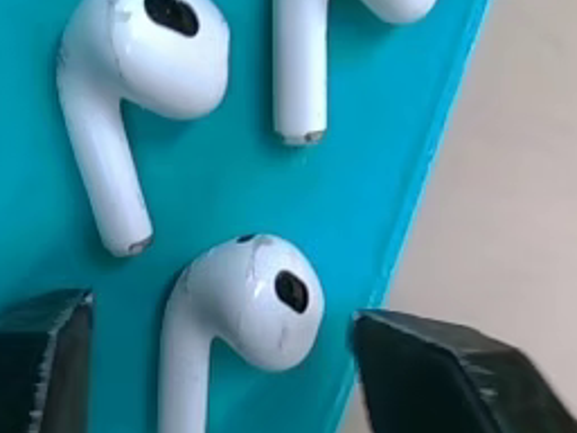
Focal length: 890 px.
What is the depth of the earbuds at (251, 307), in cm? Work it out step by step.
True span: about 2.4 cm
Opposite edges: (158, 394), (305, 257)
Span in the image = sqrt((305 - 158)^2 + (394 - 257)^2) = 201 px
Distance = focal length * true span / span in the image = 890 * 2.4 / 201 = 10.6 cm
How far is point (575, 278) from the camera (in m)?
0.123
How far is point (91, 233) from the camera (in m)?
0.103
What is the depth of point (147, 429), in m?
0.110
